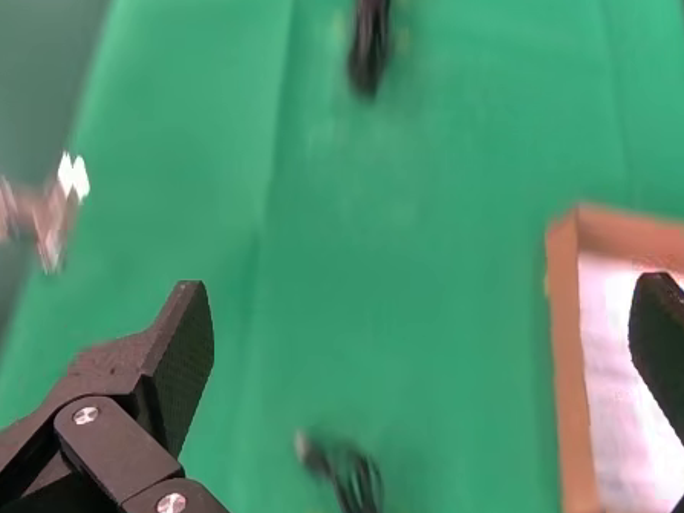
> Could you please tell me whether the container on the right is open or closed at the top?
Open at the top
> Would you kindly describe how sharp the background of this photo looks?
Blurry, as if from motion
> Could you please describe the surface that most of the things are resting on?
They are resting on a flat surface covered in green material with faint creases.
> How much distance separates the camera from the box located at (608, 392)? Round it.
About 54 centimetres
